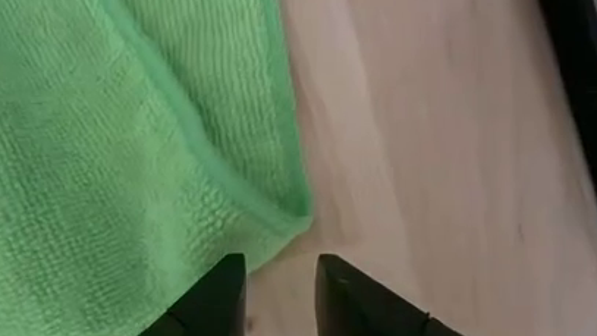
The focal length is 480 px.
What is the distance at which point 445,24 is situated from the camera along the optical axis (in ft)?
0.456

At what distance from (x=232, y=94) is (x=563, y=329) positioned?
0.339 feet

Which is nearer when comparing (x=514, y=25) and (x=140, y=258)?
(x=140, y=258)

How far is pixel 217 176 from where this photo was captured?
0.116 m

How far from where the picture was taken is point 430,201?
131 millimetres

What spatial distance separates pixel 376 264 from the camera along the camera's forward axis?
0.421 feet

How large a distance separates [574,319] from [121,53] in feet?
0.446

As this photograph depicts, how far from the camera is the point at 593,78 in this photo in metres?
0.132

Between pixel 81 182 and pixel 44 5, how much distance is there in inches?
2.07

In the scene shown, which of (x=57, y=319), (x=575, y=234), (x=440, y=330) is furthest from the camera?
(x=575, y=234)

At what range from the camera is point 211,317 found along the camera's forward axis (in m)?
0.070

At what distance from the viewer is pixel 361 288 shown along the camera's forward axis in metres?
0.085

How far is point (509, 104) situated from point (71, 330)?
0.128m

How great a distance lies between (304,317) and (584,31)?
4.01 inches

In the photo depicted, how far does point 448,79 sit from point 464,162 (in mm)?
23

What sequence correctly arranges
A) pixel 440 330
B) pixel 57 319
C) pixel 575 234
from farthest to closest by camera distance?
1. pixel 575 234
2. pixel 57 319
3. pixel 440 330

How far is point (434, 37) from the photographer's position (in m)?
0.138

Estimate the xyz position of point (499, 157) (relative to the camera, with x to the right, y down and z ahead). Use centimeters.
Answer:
(5.2, -0.2, 13.3)

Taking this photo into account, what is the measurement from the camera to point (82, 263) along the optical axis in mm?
113

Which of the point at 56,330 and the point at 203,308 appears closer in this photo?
the point at 203,308

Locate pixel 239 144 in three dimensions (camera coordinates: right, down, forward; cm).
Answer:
(-1.6, -0.6, 12.4)

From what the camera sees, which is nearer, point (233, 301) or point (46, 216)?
point (233, 301)

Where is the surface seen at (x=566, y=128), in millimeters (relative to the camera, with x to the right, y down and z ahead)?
(69, -10, 134)
